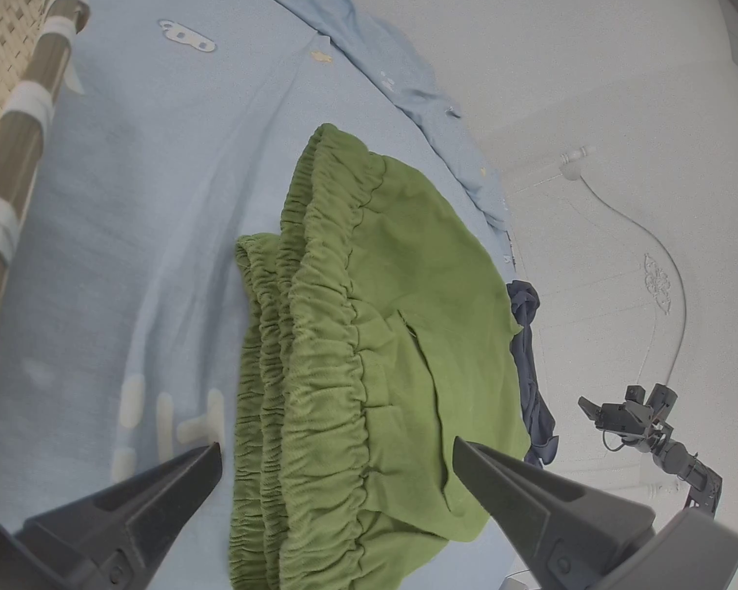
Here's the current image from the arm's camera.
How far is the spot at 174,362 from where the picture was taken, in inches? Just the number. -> 2.8
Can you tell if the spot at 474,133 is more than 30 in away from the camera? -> yes
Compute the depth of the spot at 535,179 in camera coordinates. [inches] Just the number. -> 43.5
